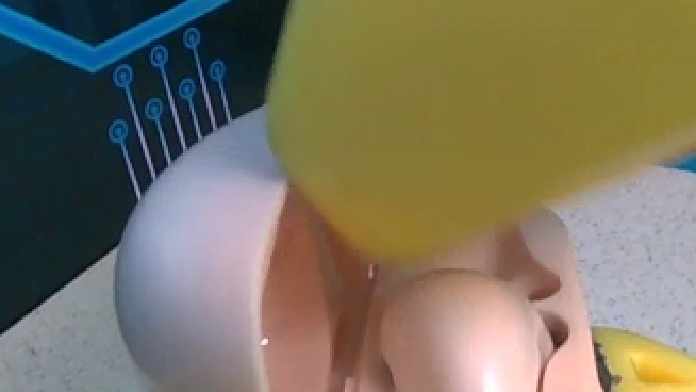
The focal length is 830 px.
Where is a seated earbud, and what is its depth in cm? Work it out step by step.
Pixel: (462, 337)
Edges: (380, 344), (539, 387)
Size in the image = sqrt((539 - 380)**2 + (387 - 344)**2) = 165 px
True size ~ 1.2 cm
Depth = focal length * true size / size in the image = 830 * 1.2 / 165 = 6.0 cm
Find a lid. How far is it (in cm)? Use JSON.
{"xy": [241, 295], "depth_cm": 5.3}
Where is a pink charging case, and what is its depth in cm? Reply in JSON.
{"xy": [279, 352], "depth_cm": 5.9}
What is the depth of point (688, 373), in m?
0.07
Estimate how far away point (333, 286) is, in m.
0.07
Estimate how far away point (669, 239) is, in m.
0.61
